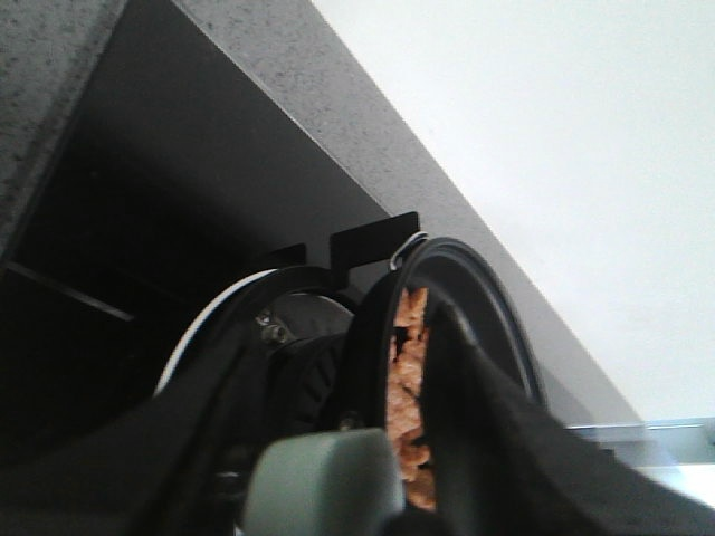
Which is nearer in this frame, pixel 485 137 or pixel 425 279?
pixel 425 279

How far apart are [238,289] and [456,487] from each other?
14.1 cm

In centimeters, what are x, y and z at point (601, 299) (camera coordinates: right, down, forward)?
(29.5, 6.9, 66.9)

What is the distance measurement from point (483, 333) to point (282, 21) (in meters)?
0.210

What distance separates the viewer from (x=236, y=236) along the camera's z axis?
24.6 centimetres

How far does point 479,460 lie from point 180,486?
0.160 ft

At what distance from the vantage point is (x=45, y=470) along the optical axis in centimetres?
6.4

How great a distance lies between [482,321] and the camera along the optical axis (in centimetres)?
26.7

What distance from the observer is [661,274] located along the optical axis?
1.978 ft

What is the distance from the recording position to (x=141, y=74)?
0.221 metres

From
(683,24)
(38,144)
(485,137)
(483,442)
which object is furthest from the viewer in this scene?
(485,137)

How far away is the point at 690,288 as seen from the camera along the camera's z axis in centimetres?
62.4

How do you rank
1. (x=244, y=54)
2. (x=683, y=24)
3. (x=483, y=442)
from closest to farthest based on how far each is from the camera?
(x=483, y=442) < (x=244, y=54) < (x=683, y=24)

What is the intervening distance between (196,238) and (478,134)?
283 millimetres

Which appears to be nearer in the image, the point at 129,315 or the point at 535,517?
the point at 535,517

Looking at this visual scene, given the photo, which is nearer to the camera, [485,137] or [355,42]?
[355,42]

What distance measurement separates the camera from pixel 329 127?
1.110 feet

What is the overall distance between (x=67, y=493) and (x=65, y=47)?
0.603ft

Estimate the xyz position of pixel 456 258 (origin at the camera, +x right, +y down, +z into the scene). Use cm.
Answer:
(4.3, 0.7, 24.3)

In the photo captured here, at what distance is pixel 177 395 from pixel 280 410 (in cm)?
11.4

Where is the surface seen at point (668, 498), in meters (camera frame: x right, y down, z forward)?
(0.038, 0.031, 0.067)

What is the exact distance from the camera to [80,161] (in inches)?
7.49

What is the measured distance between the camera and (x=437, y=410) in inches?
4.64
